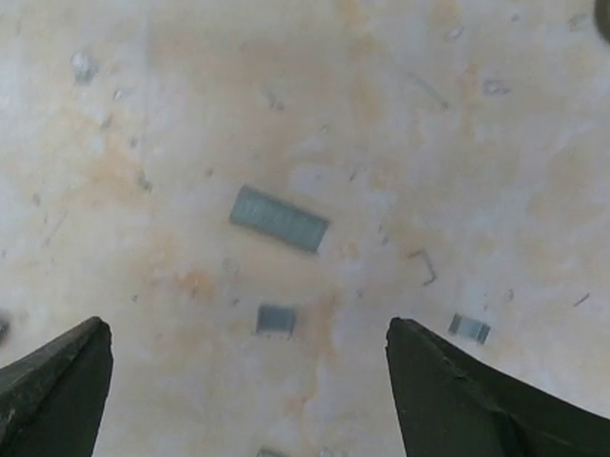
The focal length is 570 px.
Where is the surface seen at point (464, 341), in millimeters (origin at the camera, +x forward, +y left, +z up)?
(225, -62, -44)

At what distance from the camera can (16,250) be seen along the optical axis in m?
0.193

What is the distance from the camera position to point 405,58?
20.7 centimetres

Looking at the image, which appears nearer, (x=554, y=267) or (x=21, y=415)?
(x=21, y=415)

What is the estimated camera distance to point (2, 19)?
183 mm

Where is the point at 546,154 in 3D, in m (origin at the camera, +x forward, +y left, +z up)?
(0.220, -0.090, 0.028)

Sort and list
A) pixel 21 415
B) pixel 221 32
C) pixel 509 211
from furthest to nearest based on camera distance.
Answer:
pixel 509 211 → pixel 221 32 → pixel 21 415

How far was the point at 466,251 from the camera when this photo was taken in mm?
220

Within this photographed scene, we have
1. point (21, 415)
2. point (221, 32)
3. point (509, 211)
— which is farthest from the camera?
point (509, 211)

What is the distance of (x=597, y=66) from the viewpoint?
0.219 m

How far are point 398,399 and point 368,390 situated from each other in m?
0.082

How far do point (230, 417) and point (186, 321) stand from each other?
4.2cm

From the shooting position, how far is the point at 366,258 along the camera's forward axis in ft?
0.702

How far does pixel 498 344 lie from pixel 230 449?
0.371ft

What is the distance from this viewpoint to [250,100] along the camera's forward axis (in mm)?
200

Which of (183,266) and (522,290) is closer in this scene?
(183,266)

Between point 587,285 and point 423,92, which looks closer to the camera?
point 423,92

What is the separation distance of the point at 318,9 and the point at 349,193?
2.54 inches

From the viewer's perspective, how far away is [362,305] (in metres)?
0.216

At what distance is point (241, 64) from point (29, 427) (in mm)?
141

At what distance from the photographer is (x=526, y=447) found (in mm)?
77

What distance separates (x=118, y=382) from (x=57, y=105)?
0.332 feet

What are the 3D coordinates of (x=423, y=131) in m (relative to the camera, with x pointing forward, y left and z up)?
(0.211, -0.043, 0.035)
